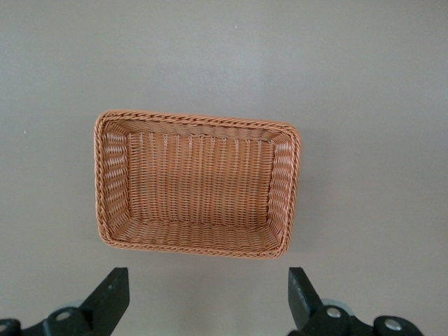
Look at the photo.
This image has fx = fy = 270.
The arm's lateral step to align the jaws with the brown basket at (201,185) is 3.8cm left.
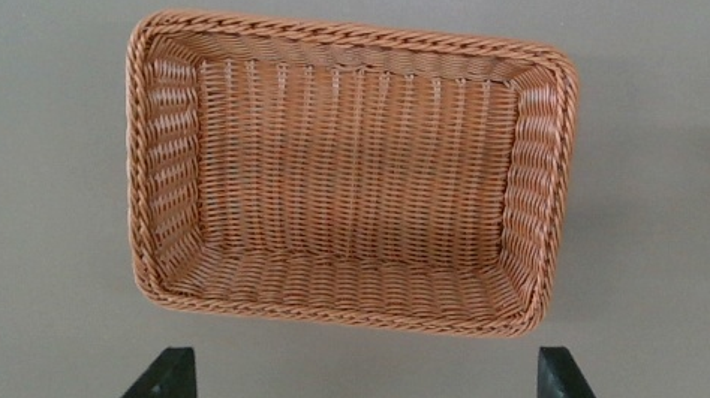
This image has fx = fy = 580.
The arm's lateral step to align the jaws with the brown basket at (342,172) is 4.5cm left.
